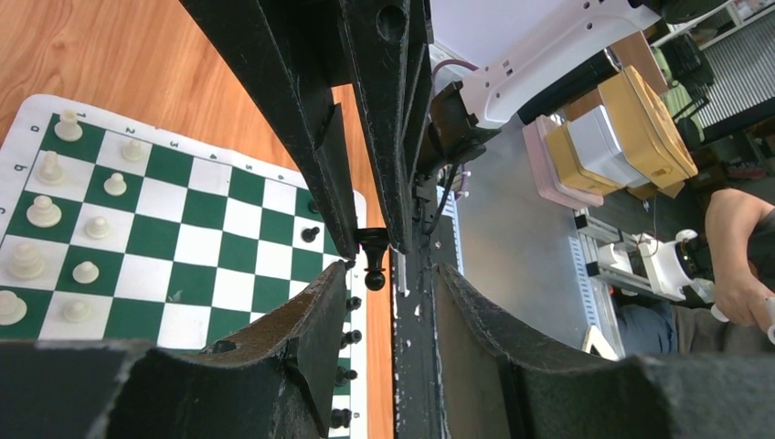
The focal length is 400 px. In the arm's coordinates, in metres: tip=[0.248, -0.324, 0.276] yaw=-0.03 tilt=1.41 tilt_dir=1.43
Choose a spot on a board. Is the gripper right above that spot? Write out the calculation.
Board: pixel (203, 258)
Where the gripper would land: (382, 274)
Gap right in the image ≈ -0.033 m
Gap up in the image ≈ 0.086 m
Image right, in the arm's axes = (cos(yaw), sin(yaw)) = (cos(-0.03), sin(-0.03)) = (1.000, -0.030)
Image up, in the arm's axes = (-sin(yaw), cos(yaw)) = (0.030, 1.000)
Move = gap right * image right + gap up * image up = -0.033 * (1.000, -0.030) + 0.086 * (0.030, 1.000) = (-0.030, 0.087) m
Target = tip + move = (0.248, -0.324) + (-0.030, 0.087) = (0.218, -0.237) m
Length of the move = sqrt((-0.030)^2 + 0.087^2) = 0.092 m
Lined up (within 0.02 m)? 0.092 >= 0.02, so no
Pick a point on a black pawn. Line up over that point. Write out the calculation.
Black pawn: pixel (311, 232)
Where the gripper would land: (382, 274)
Gap right in the image ≈ 0.067 m (as if seen from straight overhead; perspective puts the point's pixel left of the landing spot)
Gap up in the image ≈ 0.138 m
Image right, in the arm's axes = (cos(yaw), sin(yaw)) = (cos(-0.03), sin(-0.03)) = (1.000, -0.030)
Image up, in the arm's axes = (-sin(yaw), cos(yaw)) = (0.030, 1.000)
Move = gap right * image right + gap up * image up = 0.067 * (1.000, -0.030) + 0.138 * (0.030, 1.000) = (0.071, 0.136) m
Target = tip + move = (0.248, -0.324) + (0.071, 0.136) = (0.319, -0.188) m
Length of the move = sqrt(0.071^2 + 0.136^2) = 0.153 m
Lined up before the move (within 0.02 m)? 0.153 >= 0.02, so no
